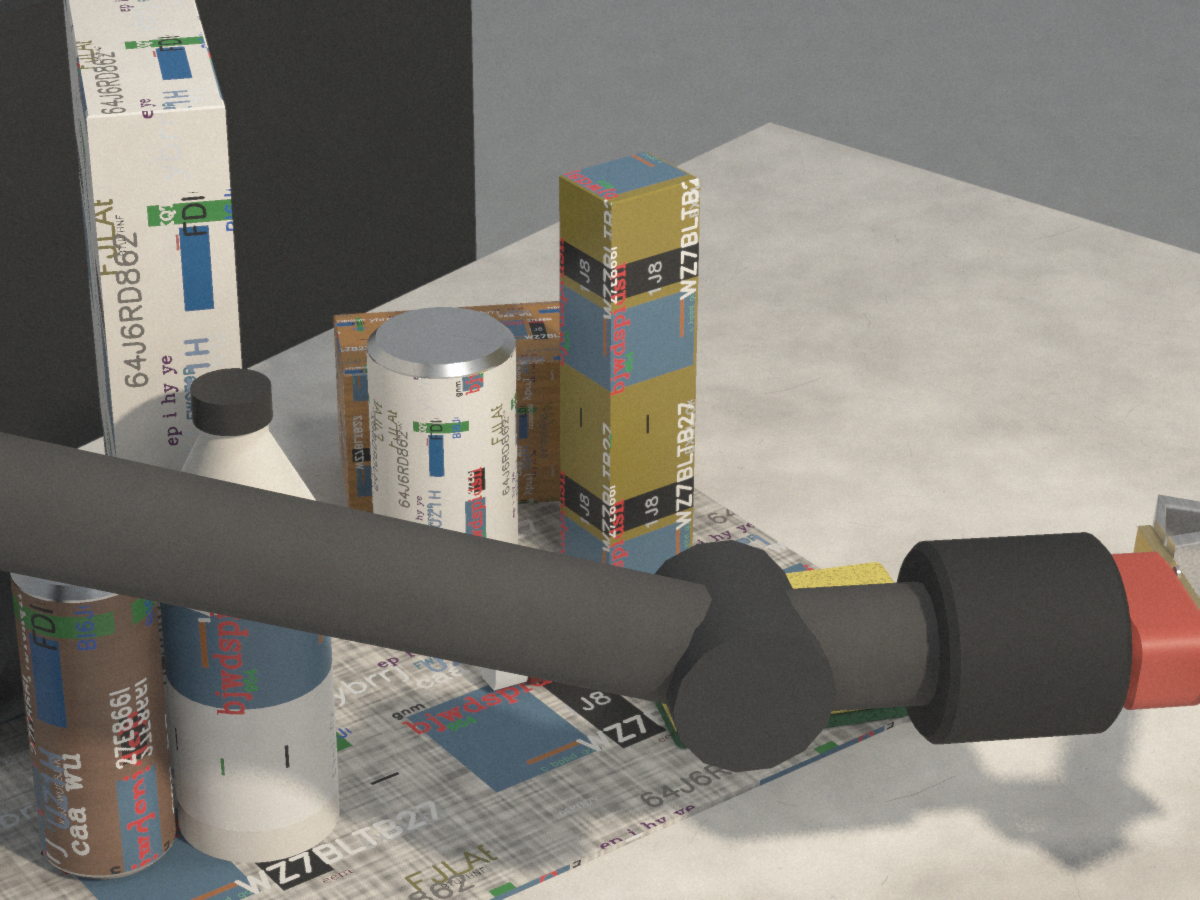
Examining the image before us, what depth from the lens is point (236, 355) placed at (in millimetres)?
1087

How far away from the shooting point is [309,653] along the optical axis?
1084 mm

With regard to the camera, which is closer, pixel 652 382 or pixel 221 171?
pixel 221 171

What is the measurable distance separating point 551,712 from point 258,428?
0.746 feet

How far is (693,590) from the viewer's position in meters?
1.00

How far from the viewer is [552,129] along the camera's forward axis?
342.9 cm

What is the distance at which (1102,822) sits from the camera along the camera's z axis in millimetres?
1145

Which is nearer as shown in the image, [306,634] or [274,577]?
[274,577]

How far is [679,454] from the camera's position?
1285 millimetres

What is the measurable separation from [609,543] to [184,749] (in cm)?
25.5

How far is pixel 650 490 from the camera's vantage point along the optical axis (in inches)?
50.50

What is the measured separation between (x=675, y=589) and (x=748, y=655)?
1.45 inches

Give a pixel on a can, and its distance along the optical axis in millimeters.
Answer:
(95,726), 1066 millimeters

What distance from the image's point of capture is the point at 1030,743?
1194mm

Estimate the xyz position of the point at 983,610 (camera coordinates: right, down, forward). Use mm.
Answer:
(135, 57, 999)

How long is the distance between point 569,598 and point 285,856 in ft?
0.70

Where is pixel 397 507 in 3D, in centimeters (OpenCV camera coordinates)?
(-9.0, 2.6, 126.4)

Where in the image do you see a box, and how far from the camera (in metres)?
(628,360), 1.243 metres

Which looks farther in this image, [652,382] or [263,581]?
[652,382]
